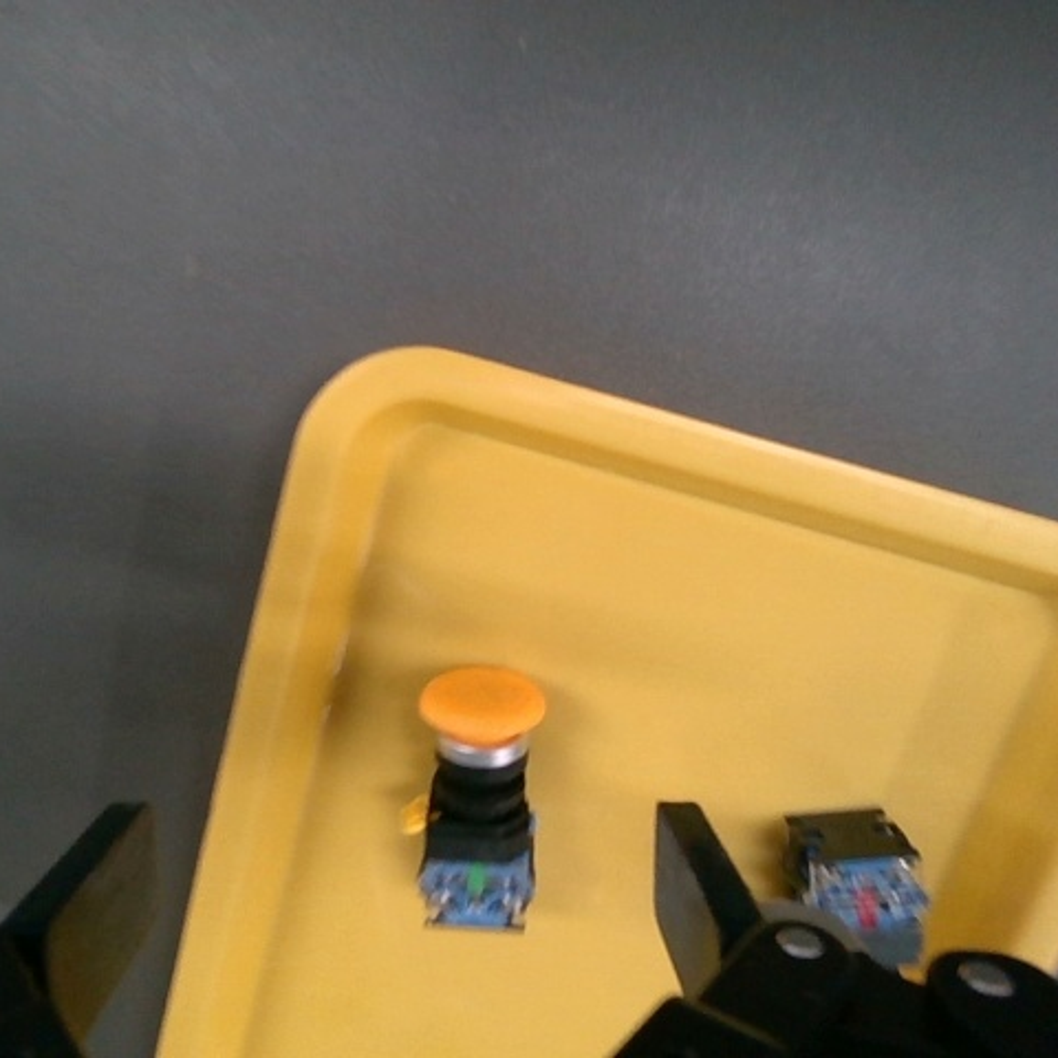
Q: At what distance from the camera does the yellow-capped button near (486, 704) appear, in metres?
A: approximately 0.260 metres
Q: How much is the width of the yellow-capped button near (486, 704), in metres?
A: approximately 0.038 metres
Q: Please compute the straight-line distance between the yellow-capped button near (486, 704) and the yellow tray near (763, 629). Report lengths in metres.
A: approximately 0.093 metres
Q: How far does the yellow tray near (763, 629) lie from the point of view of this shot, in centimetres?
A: approximately 27.2 centimetres
